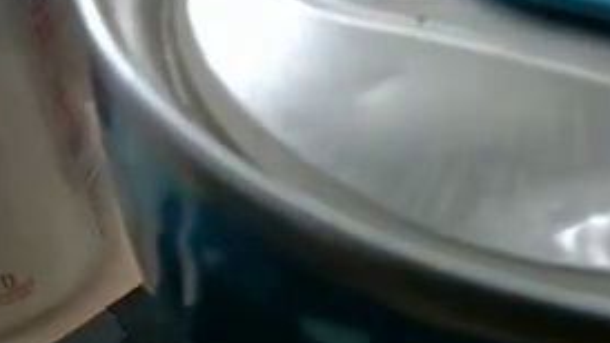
Is it the point at column 608, row 221 or the point at column 3, row 121 that's farther from the camera?
The point at column 3, row 121.
Who is nearer to the camera, the point at column 41, row 38 or the blue can at column 548, row 67?
The blue can at column 548, row 67.
The point at column 50, row 257 is how far from the blue can at column 548, row 67? Answer in centimetres. Roughly is fine.
~12 cm.
What's the depth to the point at column 559, row 70? Answer in centimetres. Roughly is fine.
~10 cm.
Which of these is closer to the viewer: the point at column 366, row 250 or the point at column 50, row 257?
The point at column 366, row 250.
